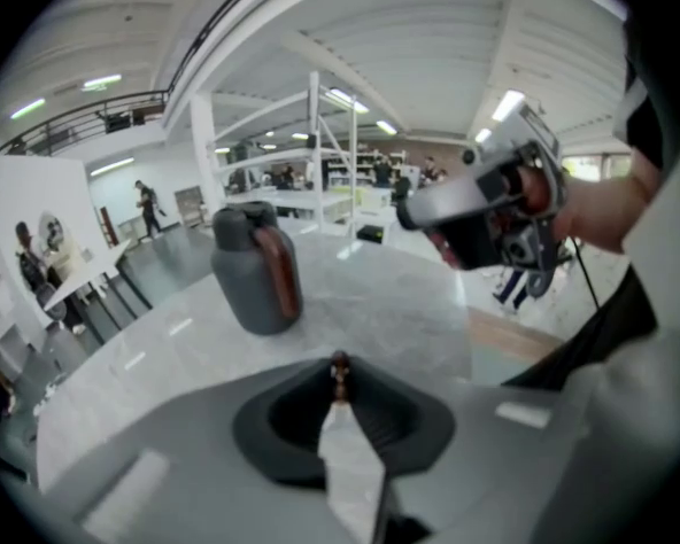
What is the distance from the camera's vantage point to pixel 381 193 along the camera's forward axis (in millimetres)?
2057

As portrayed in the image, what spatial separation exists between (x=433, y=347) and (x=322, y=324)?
209mm

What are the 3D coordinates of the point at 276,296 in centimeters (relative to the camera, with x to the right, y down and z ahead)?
(-9.5, 3.7, 24.6)

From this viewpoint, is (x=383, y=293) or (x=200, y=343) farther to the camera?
(x=383, y=293)

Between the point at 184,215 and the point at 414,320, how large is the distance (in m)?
6.302

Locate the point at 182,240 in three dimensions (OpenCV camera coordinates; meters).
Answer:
(-3.315, -0.675, 2.820)

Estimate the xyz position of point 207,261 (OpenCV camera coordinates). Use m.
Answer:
(-1.844, -0.156, 2.037)

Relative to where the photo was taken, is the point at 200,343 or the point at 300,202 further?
the point at 300,202

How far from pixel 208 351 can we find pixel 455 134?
21.170ft

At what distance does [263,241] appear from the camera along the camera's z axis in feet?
0.564

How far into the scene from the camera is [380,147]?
16.426ft

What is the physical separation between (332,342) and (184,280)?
7.562ft

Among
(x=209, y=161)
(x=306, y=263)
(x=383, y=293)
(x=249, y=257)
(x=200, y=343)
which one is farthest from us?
(x=209, y=161)

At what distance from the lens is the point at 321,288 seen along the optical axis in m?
0.407

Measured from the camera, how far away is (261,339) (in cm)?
28.3

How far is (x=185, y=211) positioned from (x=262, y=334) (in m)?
6.134

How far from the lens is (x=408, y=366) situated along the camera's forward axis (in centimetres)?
24.5

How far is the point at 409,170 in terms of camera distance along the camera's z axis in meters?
4.637

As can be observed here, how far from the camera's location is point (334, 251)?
564 mm

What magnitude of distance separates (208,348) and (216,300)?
14.2cm

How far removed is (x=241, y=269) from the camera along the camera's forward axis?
201 mm

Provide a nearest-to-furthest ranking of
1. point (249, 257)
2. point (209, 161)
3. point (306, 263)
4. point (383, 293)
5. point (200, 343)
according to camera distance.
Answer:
1. point (249, 257)
2. point (200, 343)
3. point (383, 293)
4. point (306, 263)
5. point (209, 161)

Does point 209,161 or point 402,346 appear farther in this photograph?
point 209,161
